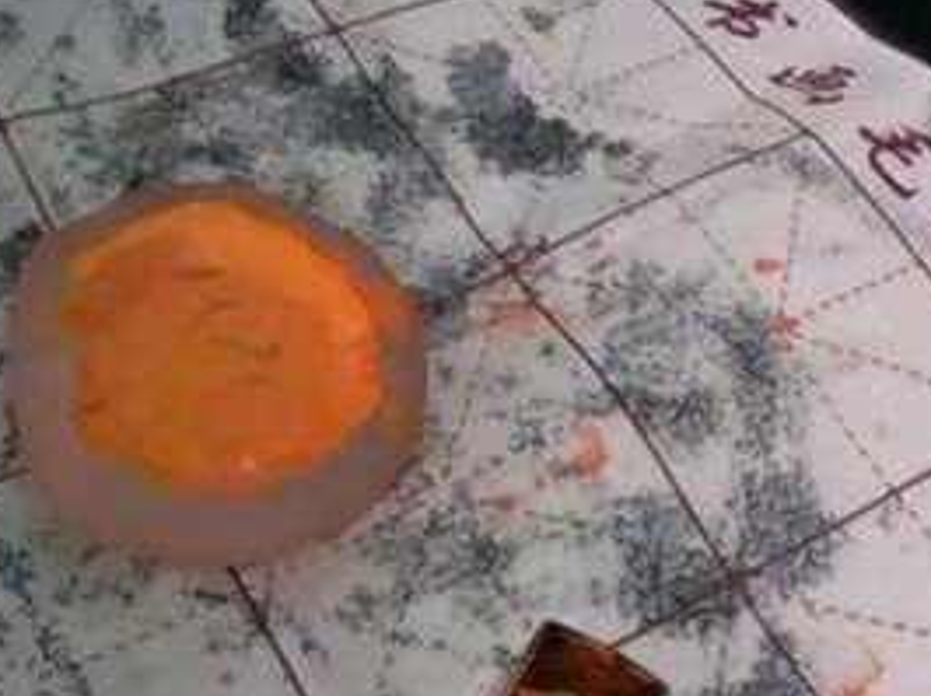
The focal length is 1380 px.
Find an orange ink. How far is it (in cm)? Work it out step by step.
Pixel: (222, 344)
Opposite edges: (64, 288), (368, 414)
Size in pixels = sqrt((368 - 64)^2 + (414 - 288)^2) = 329 px
True size: about 7.8 cm
Depth = focal length * true size / size in pixels = 1380 * 7.8 / 329 = 32.7 cm
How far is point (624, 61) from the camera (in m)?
0.41
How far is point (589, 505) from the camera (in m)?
0.32
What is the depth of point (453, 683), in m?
0.29
